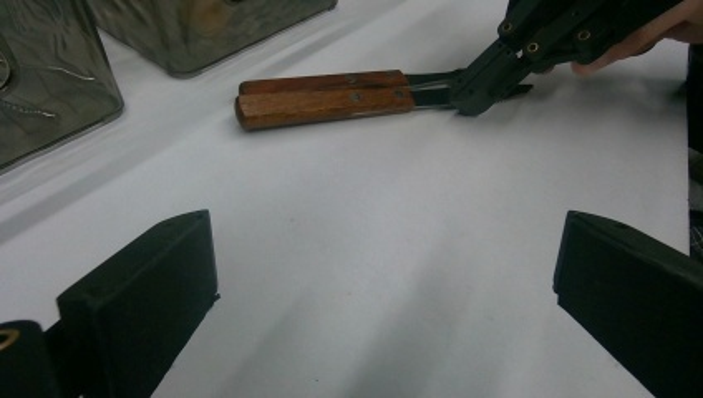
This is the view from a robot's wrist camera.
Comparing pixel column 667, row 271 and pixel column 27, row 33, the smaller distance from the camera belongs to pixel column 667, row 271.
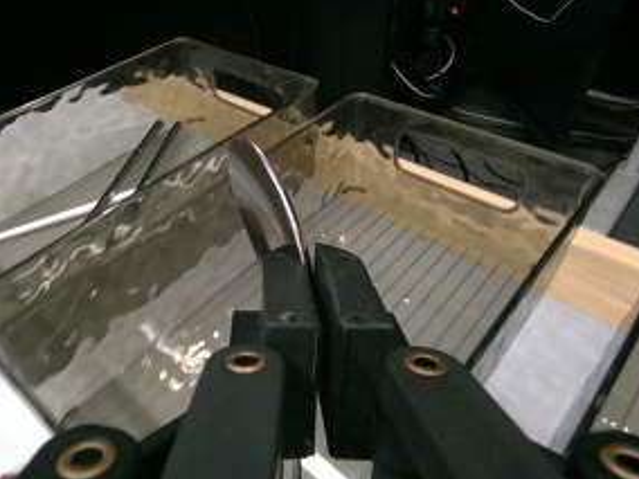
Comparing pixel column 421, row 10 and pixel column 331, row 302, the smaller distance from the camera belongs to pixel column 331, row 302.
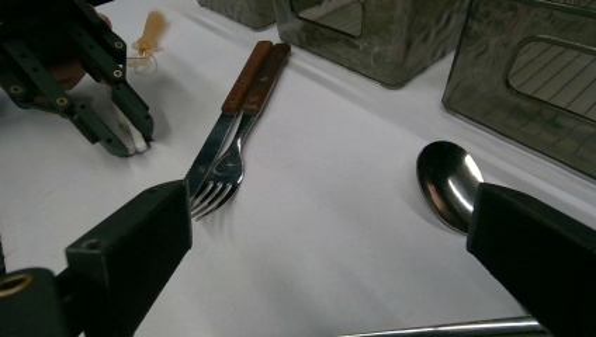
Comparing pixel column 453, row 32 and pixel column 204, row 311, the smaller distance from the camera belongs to pixel column 204, row 311.
